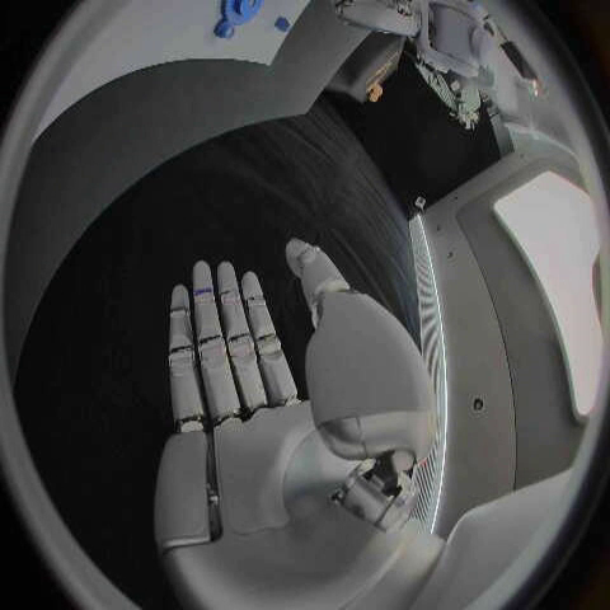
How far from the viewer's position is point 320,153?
1.171 metres

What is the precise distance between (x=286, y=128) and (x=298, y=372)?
4.208 feet

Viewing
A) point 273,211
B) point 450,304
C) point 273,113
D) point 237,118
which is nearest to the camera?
point 237,118

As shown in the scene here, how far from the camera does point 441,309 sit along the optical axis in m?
1.657

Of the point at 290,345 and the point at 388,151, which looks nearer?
the point at 290,345

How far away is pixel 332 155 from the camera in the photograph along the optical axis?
129.0 cm

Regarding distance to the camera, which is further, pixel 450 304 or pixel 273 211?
pixel 450 304

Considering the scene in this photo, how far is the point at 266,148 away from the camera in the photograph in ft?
2.655

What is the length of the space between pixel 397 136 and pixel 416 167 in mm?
482

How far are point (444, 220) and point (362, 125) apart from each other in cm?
165.2

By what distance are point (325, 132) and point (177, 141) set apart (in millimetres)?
1731

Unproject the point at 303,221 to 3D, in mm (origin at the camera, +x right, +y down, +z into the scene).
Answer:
(16, -335, 822)

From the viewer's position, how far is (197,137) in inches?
8.95

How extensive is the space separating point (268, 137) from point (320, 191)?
428 millimetres

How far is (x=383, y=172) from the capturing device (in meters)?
2.219

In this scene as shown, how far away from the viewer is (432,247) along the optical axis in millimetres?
2039

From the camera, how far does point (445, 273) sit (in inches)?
68.64

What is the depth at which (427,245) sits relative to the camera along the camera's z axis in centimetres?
213.7

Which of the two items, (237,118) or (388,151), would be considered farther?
(388,151)

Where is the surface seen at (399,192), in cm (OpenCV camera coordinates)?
(163.6, -148.3, 230.8)

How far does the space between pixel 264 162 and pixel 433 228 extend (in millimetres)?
2648

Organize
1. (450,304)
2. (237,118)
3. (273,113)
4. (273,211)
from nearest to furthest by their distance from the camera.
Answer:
(237,118) → (273,113) → (273,211) → (450,304)

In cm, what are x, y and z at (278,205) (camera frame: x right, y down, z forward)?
(-9.8, -37.6, 75.1)
